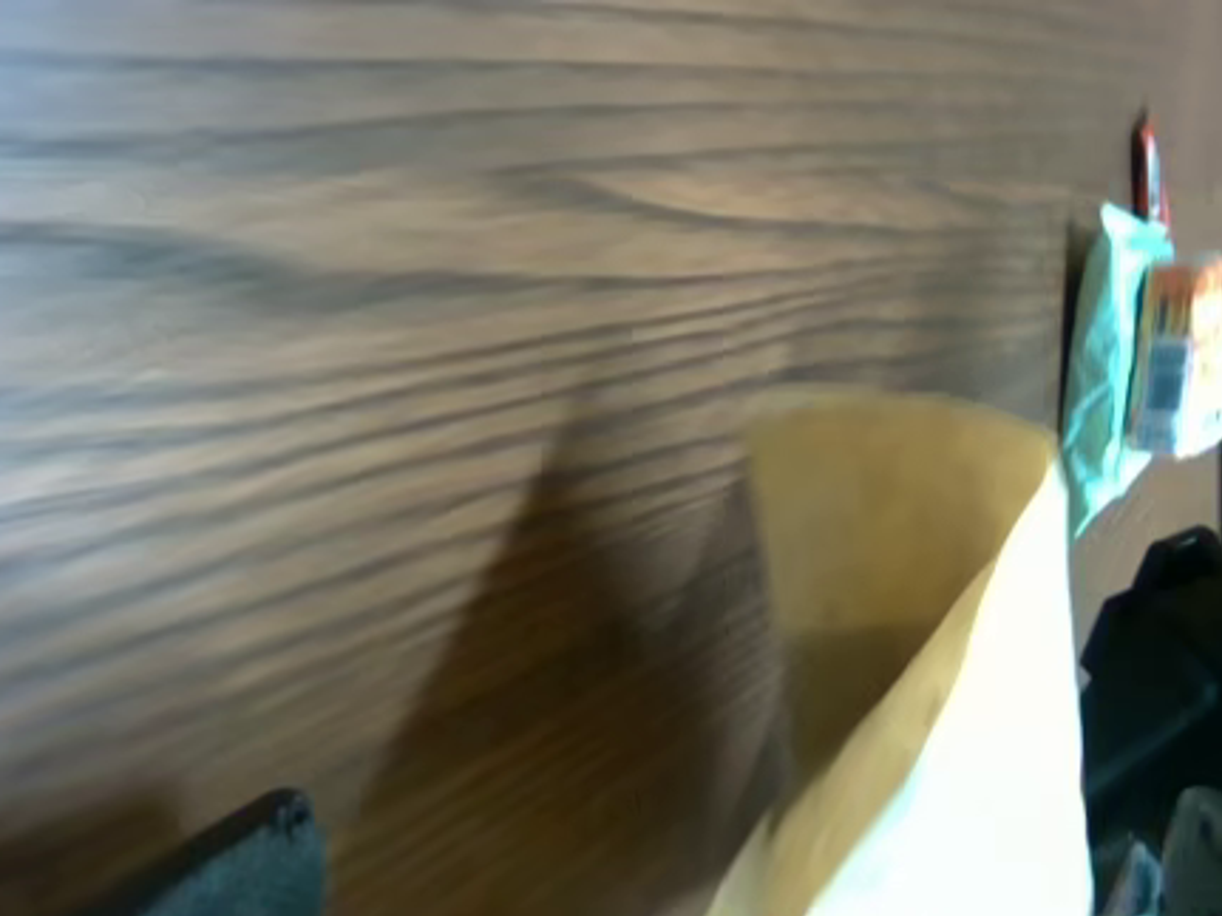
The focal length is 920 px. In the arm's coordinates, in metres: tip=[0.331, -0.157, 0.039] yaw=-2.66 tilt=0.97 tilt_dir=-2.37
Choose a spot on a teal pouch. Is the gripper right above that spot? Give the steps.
Teal pouch: at (1104, 463)
Going straight down, the gripper lands at: (398, 708)
Error right in the picture ≈ 0.316 m
Error up in the picture ≈ -0.005 m (measured in the arm's xy plane; from this camera angle, the point appears above the landing spot)
Picture right, in the arm's axes = (cos(yaw), sin(yaw)) = (cos(-2.66), sin(-2.66)) = (-0.886, -0.463)
Picture up, in the arm's axes = (-sin(yaw), cos(yaw)) = (0.463, -0.886)
Move = error right × picture right + error up × picture up = 0.316 × (-0.886, -0.463) + (-0.005) × (0.463, -0.886) = (-0.282, -0.142) m
New position = tip + move = (0.331, -0.157) + (-0.282, -0.142) = (0.049, -0.299) m
Length of the move = √((-0.282)² + (-0.142)²) = 0.316 m
Lined up (within 0.02 m)? 0.316 ≥ 0.02, so no
